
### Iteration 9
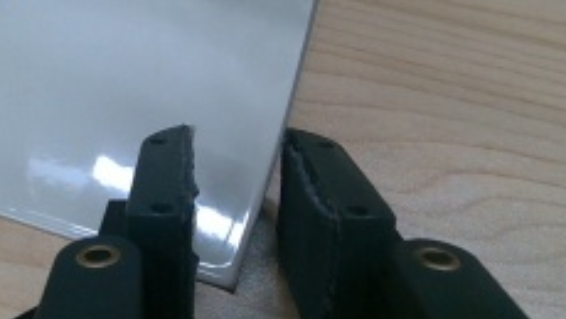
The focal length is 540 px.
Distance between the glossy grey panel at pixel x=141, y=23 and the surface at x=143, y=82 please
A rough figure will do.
2 centimeters

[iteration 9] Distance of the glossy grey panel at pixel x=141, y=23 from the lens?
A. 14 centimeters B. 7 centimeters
A. 14 centimeters

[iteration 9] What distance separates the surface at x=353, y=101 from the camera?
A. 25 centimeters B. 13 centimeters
B. 13 centimeters


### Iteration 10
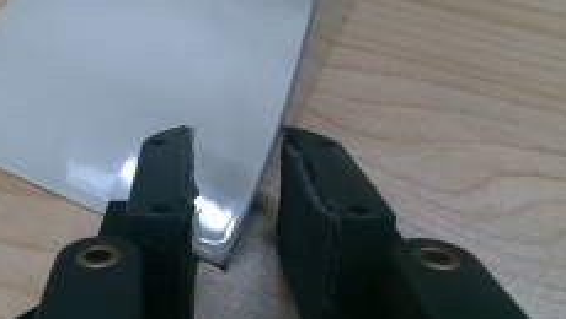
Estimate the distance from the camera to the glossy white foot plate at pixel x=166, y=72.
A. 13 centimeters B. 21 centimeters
A. 13 centimeters

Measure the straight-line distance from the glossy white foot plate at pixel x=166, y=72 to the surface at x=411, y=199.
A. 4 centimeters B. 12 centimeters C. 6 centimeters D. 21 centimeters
C. 6 centimeters

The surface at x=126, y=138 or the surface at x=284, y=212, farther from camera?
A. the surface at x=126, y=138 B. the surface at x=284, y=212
A. the surface at x=126, y=138

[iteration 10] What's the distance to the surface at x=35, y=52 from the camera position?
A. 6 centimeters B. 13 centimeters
B. 13 centimeters

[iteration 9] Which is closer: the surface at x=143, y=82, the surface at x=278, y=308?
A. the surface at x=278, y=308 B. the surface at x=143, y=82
A. the surface at x=278, y=308

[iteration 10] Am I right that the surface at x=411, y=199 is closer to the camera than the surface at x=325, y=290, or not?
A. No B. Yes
A. No

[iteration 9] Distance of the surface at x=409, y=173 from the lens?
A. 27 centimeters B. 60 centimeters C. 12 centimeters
C. 12 centimeters

